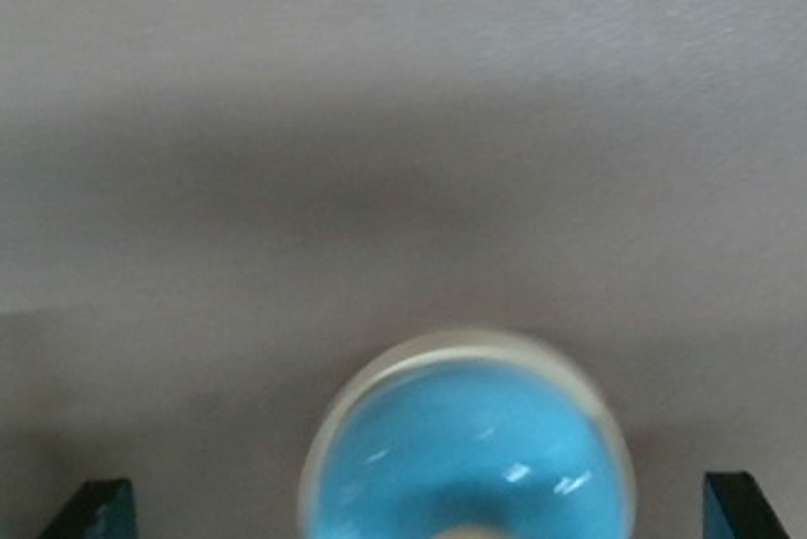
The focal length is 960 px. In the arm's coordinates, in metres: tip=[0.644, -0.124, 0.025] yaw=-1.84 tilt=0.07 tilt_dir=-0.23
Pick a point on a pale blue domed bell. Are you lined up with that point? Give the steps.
Pale blue domed bell: at (468, 505)
Where the gripper would land: (420, 487)
Gap right in the picture: about 0.008 m
Gap up in the picture: about -0.003 m
Picture right, in the arm's axes = (cos(yaw), sin(yaw)) = (cos(-1.84), sin(-1.84)) = (-0.266, -0.964)
Picture up, in the arm's axes = (-sin(yaw), cos(yaw)) = (0.964, -0.266)
Move = gap right * picture right + gap up * picture up = 0.008 * (-0.266, -0.964) + (-0.003) * (0.964, -0.266) = (-0.005, -0.007) m
Goal = tip + move = (0.644, -0.124) + (-0.005, -0.007) = (0.639, -0.131) m
Length of the move = sqrt((-0.005)^2 + (-0.007)^2) = 0.009 m
Lined up (within 0.02 m)? 0.009 < 0.02, so yes
